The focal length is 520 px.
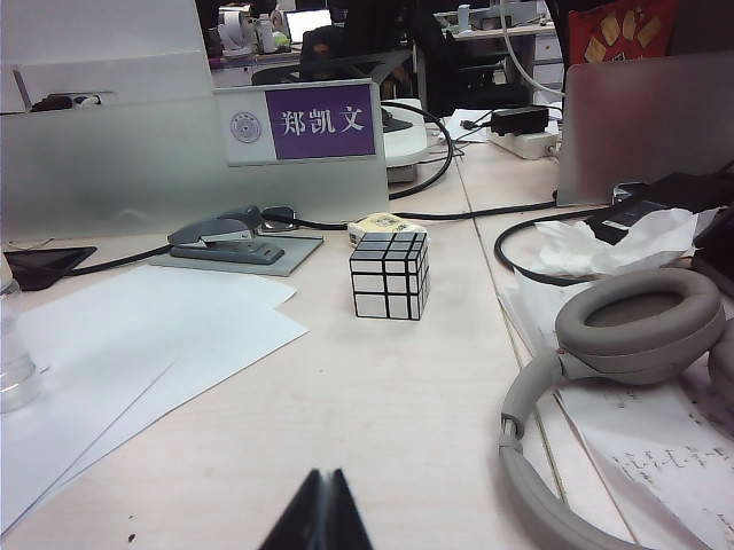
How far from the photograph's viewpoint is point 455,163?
85.6cm

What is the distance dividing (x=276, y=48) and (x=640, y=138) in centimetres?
392.4

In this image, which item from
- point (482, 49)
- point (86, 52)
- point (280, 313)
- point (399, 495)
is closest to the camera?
point (399, 495)

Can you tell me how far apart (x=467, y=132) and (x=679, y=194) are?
0.53 m

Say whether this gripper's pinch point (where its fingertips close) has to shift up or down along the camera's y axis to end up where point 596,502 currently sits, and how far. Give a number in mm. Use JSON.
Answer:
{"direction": "down", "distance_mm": 82}

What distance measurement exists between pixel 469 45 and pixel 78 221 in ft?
12.37

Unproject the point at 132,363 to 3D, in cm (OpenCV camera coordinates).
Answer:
(-19.6, 7.3, 42.5)

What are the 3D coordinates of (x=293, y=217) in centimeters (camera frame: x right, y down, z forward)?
(-10.3, -7.2, 66.4)

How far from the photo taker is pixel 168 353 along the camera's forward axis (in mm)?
432

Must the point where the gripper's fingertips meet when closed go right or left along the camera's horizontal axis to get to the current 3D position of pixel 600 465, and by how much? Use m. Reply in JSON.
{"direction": "right", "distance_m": 0.134}

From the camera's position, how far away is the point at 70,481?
31.8cm

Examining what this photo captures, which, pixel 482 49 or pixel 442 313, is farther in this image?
pixel 482 49

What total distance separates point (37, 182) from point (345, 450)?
1.936 ft

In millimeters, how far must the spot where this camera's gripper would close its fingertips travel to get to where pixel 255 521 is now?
216

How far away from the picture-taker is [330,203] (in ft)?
2.16

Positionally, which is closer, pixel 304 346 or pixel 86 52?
pixel 304 346

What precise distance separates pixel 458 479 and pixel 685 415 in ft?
0.48

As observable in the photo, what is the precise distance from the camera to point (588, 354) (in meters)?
0.33

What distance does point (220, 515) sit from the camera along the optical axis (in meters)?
0.29

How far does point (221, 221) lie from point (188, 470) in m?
0.31

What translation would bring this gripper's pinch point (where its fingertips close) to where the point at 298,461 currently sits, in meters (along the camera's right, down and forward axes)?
(-0.036, 0.076, 0.220)

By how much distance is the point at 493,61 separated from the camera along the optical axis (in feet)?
11.48

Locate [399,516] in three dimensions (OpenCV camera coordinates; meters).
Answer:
(0.014, 0.128, 0.276)

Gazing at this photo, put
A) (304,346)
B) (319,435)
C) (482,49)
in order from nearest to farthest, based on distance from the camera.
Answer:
(319,435) < (304,346) < (482,49)

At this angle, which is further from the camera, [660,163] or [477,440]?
[660,163]

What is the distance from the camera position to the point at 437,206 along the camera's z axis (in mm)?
688

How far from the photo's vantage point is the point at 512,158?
85.4cm
